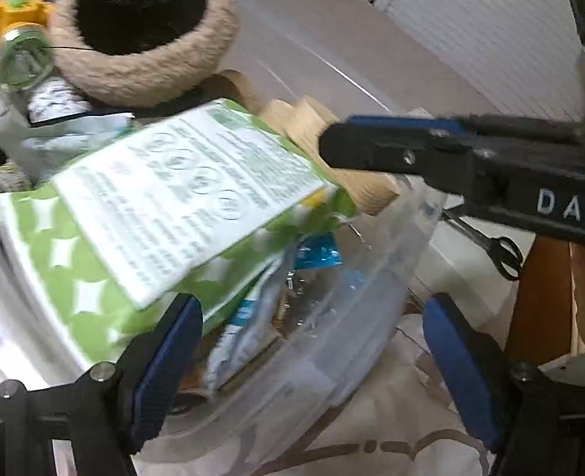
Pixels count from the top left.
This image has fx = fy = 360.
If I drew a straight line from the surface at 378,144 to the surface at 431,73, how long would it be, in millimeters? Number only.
805
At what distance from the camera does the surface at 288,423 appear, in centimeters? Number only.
28
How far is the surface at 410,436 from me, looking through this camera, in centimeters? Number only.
29
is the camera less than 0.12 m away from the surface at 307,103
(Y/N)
N
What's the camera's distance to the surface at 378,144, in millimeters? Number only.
120
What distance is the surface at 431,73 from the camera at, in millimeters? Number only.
766
